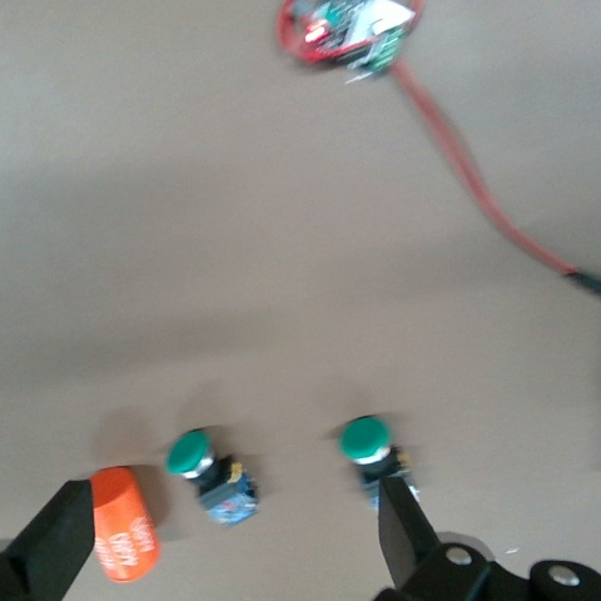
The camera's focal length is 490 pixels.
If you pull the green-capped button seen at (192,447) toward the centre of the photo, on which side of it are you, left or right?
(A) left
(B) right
B
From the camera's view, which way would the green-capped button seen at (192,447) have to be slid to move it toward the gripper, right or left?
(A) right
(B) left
A
